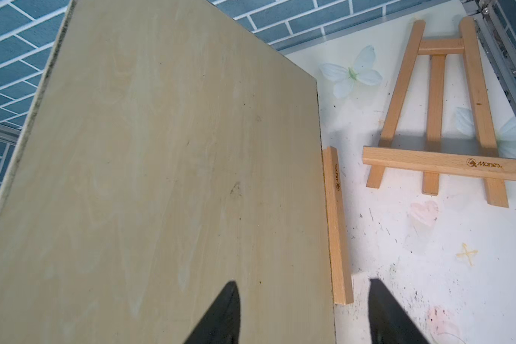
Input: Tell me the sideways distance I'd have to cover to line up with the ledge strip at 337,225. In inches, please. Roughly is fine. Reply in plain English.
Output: The lateral offset of the ledge strip at 337,225 from the gripper fingertips is 2 inches to the right.
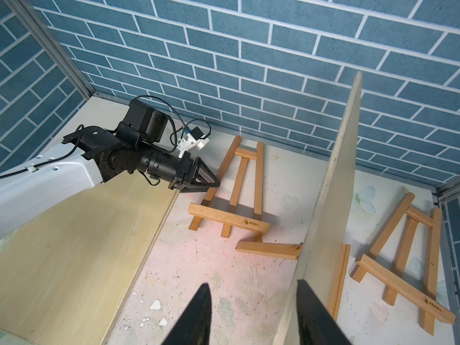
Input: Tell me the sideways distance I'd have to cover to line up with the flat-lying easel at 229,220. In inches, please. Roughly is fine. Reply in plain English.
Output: The lateral offset of the flat-lying easel at 229,220 from the gripper fingertips is 2 inches to the left.
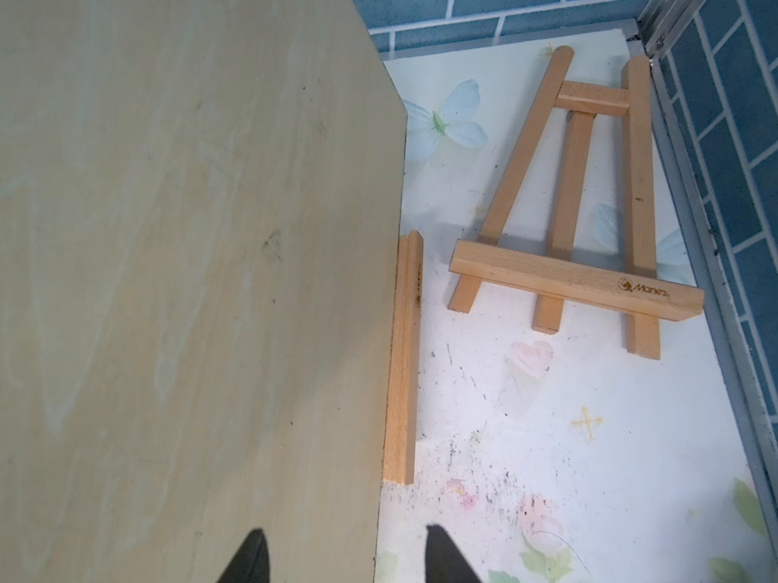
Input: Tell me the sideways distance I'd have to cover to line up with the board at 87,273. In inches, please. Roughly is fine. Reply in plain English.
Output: The lateral offset of the board at 87,273 from the gripper fingertips is 3 inches to the left.
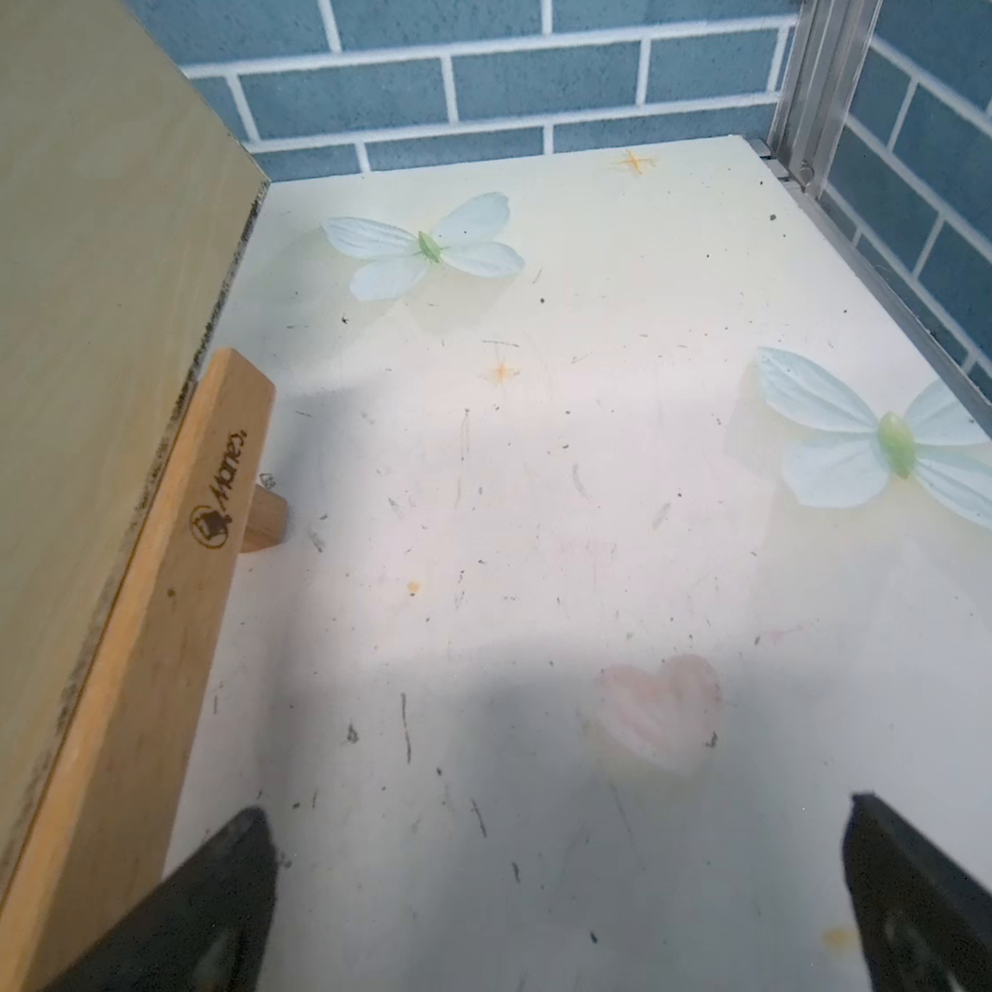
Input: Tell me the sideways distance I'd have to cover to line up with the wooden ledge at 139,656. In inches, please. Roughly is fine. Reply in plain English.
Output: The lateral offset of the wooden ledge at 139,656 from the gripper fingertips is 3 inches to the left.
